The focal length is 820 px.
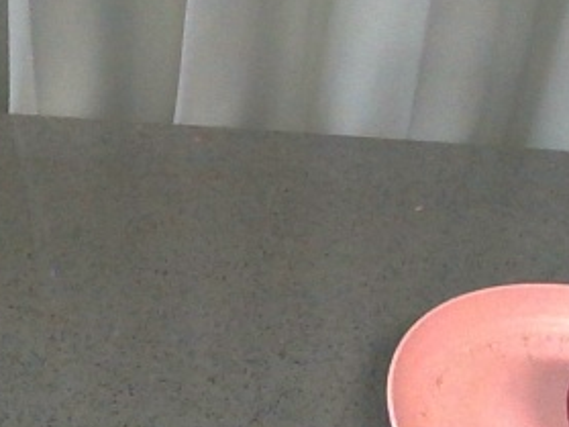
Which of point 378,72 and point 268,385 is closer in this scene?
point 268,385

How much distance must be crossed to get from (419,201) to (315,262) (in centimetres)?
12.7

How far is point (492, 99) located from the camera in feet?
2.402

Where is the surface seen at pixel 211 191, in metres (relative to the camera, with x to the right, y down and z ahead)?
(-0.059, -0.018, 0.642)

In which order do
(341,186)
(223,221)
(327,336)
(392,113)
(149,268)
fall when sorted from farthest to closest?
(392,113) → (341,186) → (223,221) → (149,268) → (327,336)

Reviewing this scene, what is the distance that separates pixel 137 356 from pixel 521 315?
229 mm

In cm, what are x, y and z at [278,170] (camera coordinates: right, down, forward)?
(-0.7, -3.5, 68.2)

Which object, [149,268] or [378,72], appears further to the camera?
[378,72]

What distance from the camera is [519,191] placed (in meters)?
0.672

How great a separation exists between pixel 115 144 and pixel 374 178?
0.226 meters

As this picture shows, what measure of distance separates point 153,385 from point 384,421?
125 mm

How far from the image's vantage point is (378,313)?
51.6 centimetres

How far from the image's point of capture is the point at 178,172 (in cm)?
66.8

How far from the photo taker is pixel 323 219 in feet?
2.013

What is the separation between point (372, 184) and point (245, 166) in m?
0.105

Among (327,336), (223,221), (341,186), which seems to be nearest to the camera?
(327,336)

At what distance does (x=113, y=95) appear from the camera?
0.739 meters

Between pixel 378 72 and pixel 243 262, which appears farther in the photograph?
pixel 378 72

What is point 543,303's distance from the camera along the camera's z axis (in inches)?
19.88

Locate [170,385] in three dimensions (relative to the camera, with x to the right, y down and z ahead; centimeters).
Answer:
(-6.4, 9.5, 44.5)

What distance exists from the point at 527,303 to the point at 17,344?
0.305 m

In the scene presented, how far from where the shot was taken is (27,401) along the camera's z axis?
1.393 feet

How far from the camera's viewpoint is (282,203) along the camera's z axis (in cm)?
63.2
